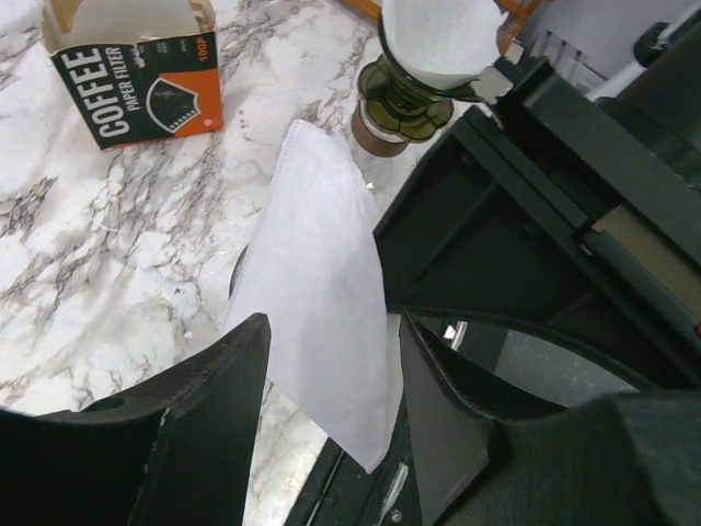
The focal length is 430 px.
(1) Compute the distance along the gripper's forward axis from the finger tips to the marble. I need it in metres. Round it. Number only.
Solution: 0.22
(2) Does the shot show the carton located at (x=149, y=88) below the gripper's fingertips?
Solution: no
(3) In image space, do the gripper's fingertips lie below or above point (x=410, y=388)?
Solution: above
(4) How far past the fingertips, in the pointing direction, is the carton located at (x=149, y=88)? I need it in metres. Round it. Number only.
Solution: 0.31
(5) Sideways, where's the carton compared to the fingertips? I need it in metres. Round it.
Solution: left by 0.19
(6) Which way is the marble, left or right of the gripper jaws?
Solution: left
